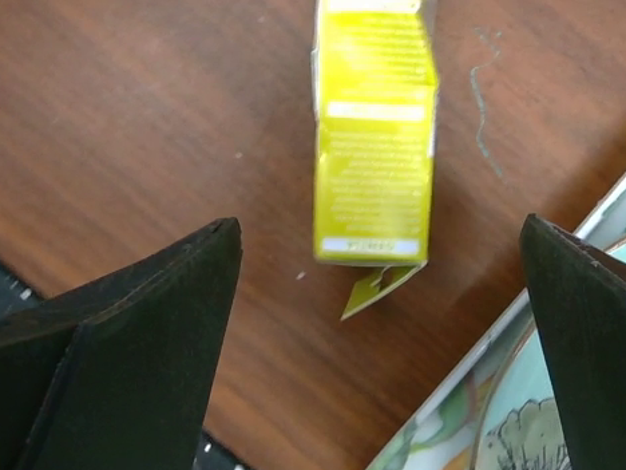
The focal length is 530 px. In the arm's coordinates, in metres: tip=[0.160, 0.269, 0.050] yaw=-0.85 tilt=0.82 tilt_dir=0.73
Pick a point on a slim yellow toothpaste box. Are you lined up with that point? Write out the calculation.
Slim yellow toothpaste box: pixel (371, 58)
Where the gripper would land if lowered straight down: (378, 229)
Gap right in the image ≈ -0.002 m
Gap up in the image ≈ 0.047 m
Image right, in the arm's axes = (cos(yaw), sin(yaw)) = (cos(-0.85), sin(-0.85)) = (0.660, -0.751)
Image up, in the arm's axes = (-sin(yaw), cos(yaw)) = (0.751, 0.660)
Move = gap right × image right + gap up × image up = -0.002 × (0.660, -0.751) + 0.047 × (0.751, 0.660) = (0.034, 0.033) m
Target = tip + move = (0.160, 0.269) + (0.034, 0.033) = (0.194, 0.302) m
Distance to move = √(0.034² + 0.033²) = 0.047 m
Lined up (within 0.02 m)? 0.047 ≥ 0.02, so no
